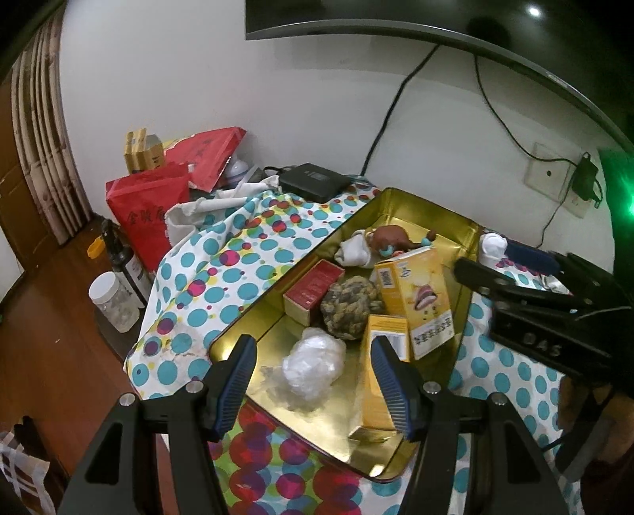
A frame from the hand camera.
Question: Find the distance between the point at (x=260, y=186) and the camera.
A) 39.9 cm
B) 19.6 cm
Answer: A) 39.9 cm

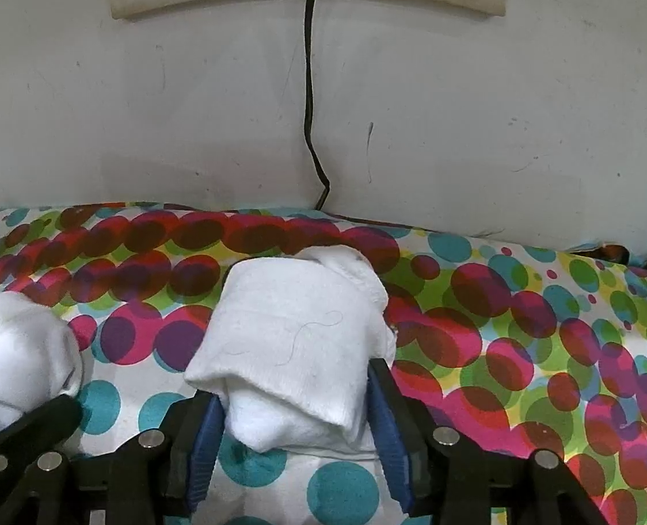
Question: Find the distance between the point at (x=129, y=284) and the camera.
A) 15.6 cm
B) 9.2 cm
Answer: A) 15.6 cm

